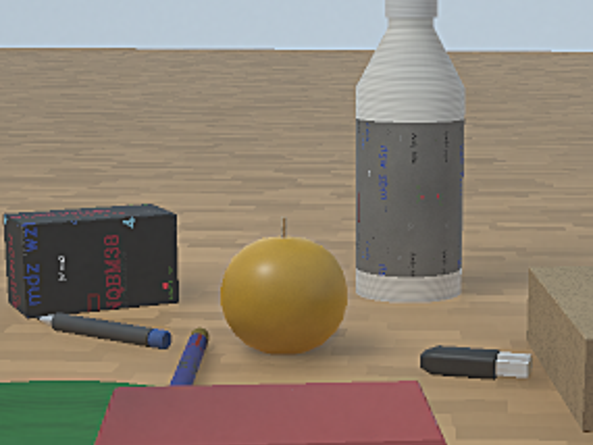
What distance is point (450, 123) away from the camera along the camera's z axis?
744 millimetres

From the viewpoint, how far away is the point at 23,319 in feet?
2.370

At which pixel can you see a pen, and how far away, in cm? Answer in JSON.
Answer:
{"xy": [109, 331], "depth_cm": 66.8}

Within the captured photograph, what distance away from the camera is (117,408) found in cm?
24.4

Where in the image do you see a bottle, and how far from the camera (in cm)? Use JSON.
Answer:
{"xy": [408, 161], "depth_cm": 74.0}

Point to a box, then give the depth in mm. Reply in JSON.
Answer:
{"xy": [90, 258], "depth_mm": 732}

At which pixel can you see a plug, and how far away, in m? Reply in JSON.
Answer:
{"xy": [475, 362], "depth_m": 0.593}

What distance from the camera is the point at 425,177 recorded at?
742mm
